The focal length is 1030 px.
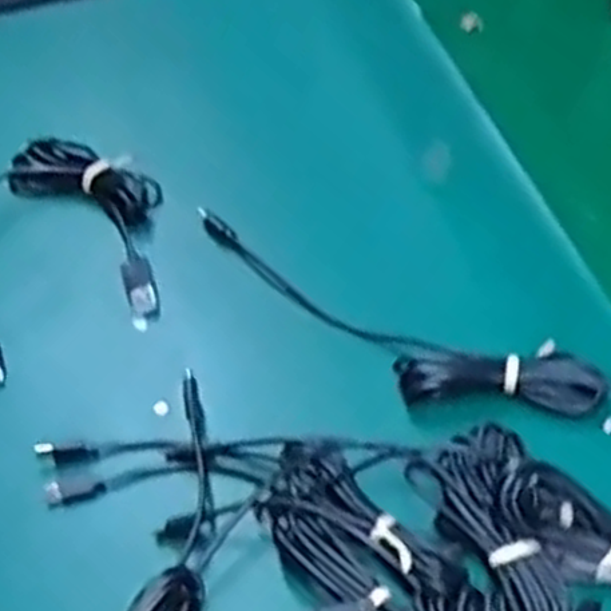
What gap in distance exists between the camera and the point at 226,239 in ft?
1.782

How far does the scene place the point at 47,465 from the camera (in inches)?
17.85

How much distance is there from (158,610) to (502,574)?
0.134m

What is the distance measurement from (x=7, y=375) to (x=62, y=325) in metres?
0.036

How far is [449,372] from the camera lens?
0.470 m

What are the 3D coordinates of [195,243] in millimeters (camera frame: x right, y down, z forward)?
(-57, -31, 540)

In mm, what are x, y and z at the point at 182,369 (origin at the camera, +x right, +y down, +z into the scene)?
(-57, 30, 479)

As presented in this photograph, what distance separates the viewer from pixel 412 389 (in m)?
0.471

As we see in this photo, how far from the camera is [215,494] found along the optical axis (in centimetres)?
44.6

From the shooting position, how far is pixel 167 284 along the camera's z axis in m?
0.528

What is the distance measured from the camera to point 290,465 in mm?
427

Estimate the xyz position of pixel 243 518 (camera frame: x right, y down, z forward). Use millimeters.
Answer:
(-26, 90, 429)

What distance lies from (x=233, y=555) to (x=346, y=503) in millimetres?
54

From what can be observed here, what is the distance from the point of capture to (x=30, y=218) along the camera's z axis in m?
0.546

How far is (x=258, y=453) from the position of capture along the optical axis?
44.3cm
